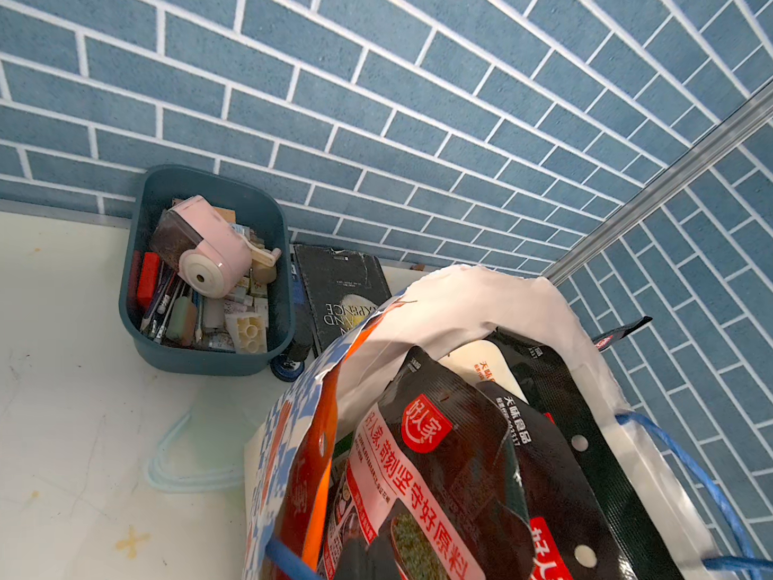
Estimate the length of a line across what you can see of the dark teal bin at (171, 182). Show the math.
Physical size ≈ 23.9 cm
Edges: (198, 373), (224, 177)
Size in the image = √((224 − 198)² + (373 − 177)²) = 198 px
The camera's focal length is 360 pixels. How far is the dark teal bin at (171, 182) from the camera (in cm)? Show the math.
Distance = focal length × physical size ÷ size in the image = 360 × 23.9 ÷ 198 = 43.5 cm
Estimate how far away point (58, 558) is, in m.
0.28
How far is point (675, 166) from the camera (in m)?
0.64
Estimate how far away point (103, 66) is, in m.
0.33
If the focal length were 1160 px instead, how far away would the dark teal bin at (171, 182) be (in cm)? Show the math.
Distance = focal length × physical size ÷ size in the image = 1160 × 23.9 ÷ 198 = 140.0 cm
